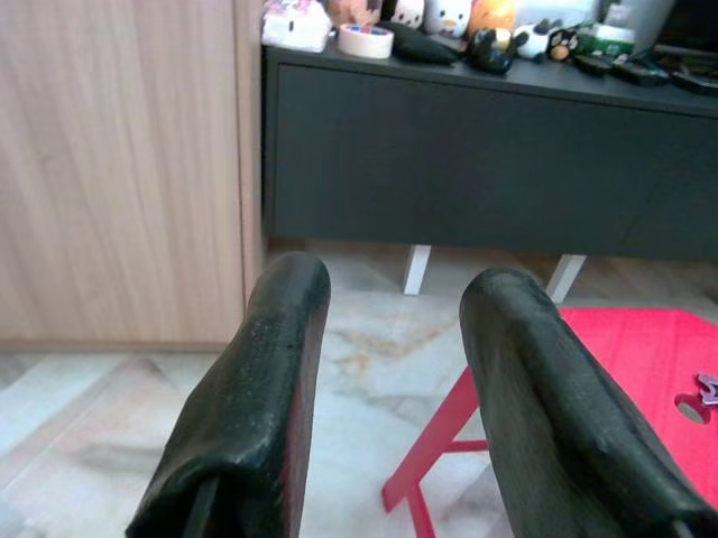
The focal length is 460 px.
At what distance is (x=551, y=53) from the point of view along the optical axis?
3.394ft

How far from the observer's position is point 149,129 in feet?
1.952

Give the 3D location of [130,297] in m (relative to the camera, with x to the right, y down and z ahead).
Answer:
(-0.387, 0.052, 0.768)

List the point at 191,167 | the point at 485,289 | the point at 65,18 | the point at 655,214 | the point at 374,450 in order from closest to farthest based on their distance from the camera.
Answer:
the point at 485,289 < the point at 65,18 < the point at 191,167 < the point at 374,450 < the point at 655,214

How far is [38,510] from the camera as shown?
2.224 feet

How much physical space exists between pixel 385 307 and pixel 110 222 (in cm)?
66.2

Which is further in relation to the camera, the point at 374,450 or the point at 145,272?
the point at 374,450

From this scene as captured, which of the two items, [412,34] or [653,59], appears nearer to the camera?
[412,34]

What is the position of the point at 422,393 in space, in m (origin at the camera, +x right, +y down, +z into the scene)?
(0.129, 0.264, 0.944)

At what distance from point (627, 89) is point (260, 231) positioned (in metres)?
0.768

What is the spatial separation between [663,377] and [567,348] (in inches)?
17.33

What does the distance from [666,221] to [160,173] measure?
1.028 meters

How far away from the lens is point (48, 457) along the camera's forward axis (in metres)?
0.738

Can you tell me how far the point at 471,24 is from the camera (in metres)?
1.026

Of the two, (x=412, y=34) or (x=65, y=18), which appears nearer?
(x=65, y=18)

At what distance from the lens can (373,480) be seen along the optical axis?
0.781 m

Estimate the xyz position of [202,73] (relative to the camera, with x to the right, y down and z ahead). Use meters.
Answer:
(-0.193, -0.238, 0.559)

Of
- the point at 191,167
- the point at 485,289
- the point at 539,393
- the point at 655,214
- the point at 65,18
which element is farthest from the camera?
the point at 655,214

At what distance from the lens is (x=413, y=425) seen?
2.890 feet

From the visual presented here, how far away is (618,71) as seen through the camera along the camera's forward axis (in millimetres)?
966

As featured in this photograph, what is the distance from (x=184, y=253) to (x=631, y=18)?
3.824 feet

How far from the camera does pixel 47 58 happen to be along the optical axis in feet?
1.748

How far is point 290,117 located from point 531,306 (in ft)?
2.483
